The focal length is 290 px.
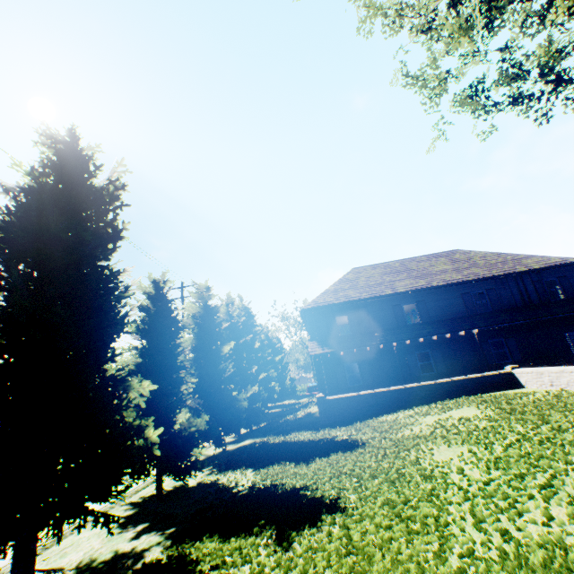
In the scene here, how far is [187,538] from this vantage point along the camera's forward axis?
6977 millimetres

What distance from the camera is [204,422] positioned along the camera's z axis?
41.1 ft

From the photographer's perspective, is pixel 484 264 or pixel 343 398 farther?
pixel 484 264

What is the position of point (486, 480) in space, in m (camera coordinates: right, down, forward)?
(3.65, 3.53, 5.25)

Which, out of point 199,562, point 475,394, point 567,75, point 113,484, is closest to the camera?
point 199,562

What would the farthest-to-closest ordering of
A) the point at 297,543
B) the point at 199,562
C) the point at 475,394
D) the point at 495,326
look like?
the point at 495,326 → the point at 475,394 → the point at 199,562 → the point at 297,543

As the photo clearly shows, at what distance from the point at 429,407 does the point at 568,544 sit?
11.0m

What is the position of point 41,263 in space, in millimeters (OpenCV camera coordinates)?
(-6641, -643, 7770)

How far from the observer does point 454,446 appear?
7.52 m

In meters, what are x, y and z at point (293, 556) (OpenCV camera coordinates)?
(0.11, 4.24, 4.52)

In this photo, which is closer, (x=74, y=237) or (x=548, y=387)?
(x=74, y=237)

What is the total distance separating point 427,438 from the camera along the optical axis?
861cm

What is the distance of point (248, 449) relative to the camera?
51.0ft

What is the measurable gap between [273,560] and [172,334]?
10306 mm

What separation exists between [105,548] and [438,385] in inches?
578

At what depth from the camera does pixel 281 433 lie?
1662 cm

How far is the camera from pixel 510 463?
5.51m

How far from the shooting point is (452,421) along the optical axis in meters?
10.0

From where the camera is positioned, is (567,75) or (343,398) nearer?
(567,75)

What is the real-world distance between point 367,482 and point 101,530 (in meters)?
8.31

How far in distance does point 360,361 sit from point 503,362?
9383 millimetres

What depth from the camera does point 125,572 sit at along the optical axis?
6.23m

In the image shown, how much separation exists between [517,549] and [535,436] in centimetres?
483
